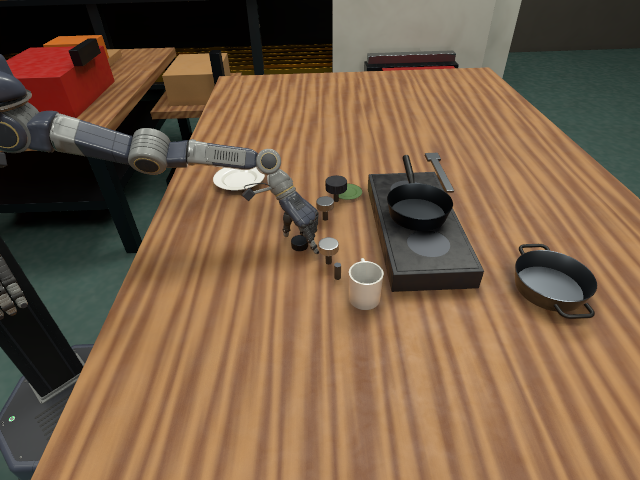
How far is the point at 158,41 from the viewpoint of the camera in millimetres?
5061

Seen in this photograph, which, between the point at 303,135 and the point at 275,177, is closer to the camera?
the point at 275,177

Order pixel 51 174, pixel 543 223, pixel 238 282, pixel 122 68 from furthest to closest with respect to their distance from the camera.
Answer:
pixel 122 68, pixel 51 174, pixel 543 223, pixel 238 282

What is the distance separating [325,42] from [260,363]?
502.8cm

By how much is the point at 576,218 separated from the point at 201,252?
1.12 meters

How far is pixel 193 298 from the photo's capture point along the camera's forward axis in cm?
104.1

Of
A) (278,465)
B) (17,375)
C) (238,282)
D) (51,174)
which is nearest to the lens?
(278,465)

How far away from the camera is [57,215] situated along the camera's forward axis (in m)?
2.88

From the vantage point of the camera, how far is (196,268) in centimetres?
112.6

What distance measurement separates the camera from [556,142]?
165.7 centimetres

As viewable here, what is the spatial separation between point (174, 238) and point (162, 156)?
0.912 feet

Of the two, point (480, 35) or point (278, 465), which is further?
point (480, 35)

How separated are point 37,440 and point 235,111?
1.50 meters

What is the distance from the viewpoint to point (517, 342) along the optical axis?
0.92m

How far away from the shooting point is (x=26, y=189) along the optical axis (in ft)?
8.09

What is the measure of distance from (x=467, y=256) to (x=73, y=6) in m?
5.63

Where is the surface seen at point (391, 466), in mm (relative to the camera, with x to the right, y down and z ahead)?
(123, 391, 722)

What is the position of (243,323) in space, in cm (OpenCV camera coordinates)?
(-17.8, 19.5, 97.5)

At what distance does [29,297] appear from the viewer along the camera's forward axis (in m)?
1.32

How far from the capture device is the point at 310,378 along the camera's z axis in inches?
33.81

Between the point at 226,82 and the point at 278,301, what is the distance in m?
1.68

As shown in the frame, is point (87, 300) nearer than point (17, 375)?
No

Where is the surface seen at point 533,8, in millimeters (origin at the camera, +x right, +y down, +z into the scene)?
(2726, -2955, 5344)
